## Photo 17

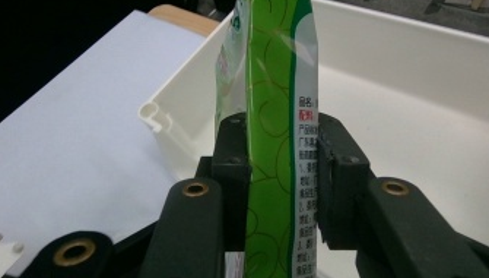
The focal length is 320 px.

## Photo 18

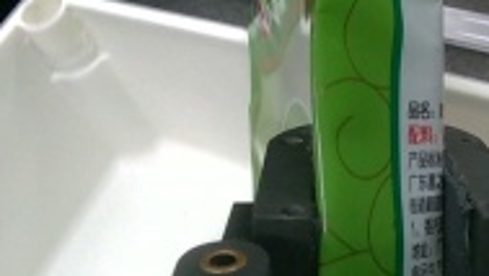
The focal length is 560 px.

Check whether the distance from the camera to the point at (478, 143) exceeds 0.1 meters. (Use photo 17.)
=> Yes
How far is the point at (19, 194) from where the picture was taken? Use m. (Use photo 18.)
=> 0.228 meters
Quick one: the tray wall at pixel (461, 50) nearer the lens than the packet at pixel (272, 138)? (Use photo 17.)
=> No
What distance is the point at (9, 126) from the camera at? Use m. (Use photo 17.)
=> 0.434 meters
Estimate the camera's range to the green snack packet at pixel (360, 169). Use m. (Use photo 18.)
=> 0.080 meters
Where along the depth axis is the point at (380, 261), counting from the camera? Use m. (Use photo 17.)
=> 0.068 meters
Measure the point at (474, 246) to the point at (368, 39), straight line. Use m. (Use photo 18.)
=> 0.032 meters
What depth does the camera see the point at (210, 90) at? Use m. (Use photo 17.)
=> 0.336 meters
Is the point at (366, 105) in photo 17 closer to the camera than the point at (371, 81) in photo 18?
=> No
